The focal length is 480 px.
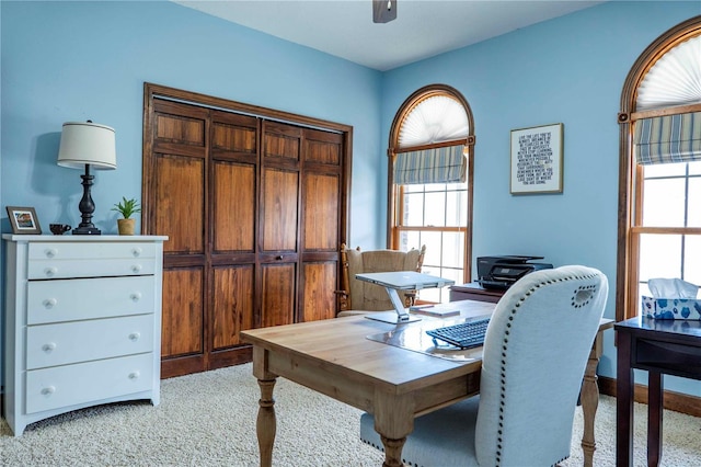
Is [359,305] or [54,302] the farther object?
[359,305]

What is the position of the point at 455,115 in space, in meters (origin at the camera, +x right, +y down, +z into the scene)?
(0.95, -1.07, 4.36)

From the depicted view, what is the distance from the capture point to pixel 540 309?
133 cm

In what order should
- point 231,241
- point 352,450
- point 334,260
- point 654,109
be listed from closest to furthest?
point 352,450, point 654,109, point 231,241, point 334,260

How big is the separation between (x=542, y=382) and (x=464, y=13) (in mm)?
3024

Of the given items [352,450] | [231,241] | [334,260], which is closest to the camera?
[352,450]

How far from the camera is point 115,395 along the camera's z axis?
2.88 meters

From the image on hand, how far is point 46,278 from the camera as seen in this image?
2.65 meters

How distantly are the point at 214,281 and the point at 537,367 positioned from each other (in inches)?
115

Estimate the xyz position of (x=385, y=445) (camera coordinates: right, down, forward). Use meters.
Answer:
(0.10, 0.60, 1.36)

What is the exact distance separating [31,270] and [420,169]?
3.21 metres

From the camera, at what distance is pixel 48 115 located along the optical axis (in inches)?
118

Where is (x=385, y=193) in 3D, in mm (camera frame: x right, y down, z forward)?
(355, -412, 4945)

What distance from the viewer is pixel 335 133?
4.65m

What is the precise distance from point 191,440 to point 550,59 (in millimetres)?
3553

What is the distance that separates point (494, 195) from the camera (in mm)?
3998

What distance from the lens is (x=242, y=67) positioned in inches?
154

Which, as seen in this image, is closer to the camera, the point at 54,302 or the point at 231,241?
the point at 54,302

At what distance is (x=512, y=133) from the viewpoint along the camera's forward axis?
12.7 feet

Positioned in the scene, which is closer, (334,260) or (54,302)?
(54,302)

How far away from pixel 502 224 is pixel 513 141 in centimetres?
67

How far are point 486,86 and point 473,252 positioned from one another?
1415mm

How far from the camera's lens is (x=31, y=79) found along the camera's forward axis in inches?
116
